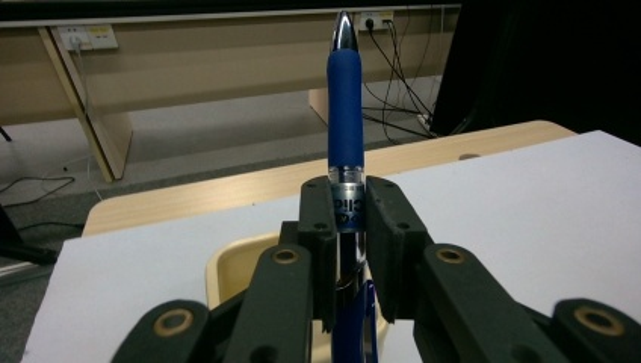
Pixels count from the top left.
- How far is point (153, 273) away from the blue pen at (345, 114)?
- about 0.29m
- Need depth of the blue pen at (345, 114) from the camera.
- about 0.09m
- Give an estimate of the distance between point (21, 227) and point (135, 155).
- about 0.61m
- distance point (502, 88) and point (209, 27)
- about 1.24m
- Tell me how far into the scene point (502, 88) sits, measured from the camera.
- about 1.33m
